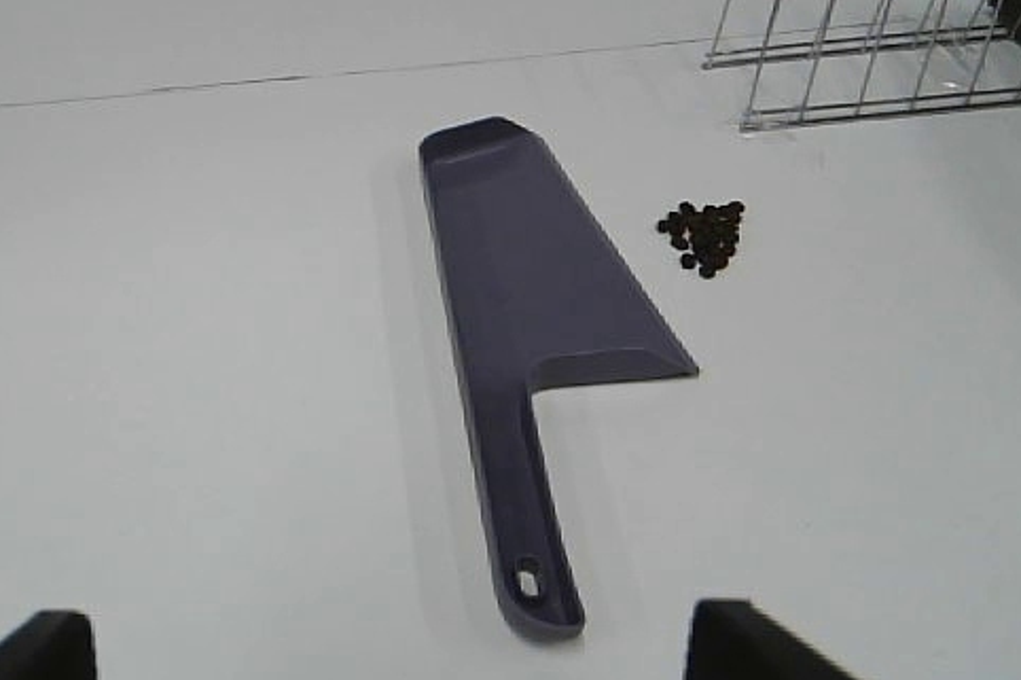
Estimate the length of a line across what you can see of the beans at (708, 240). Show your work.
Real size ≈ 3.6 cm
Edges: (670, 240), (738, 240)
Apparent size = 738 − 670 = 68 px
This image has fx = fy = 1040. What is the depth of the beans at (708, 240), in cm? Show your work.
Depth = focal length × real size ÷ apparent size = 1040 × 3.6 ÷ 68 = 55.1 cm
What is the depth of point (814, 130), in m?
0.630
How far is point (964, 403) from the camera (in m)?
0.484
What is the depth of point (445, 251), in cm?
55.9
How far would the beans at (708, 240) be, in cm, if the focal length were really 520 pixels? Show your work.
Depth = focal length × real size ÷ apparent size = 520 × 3.6 ÷ 68 = 27.5 cm
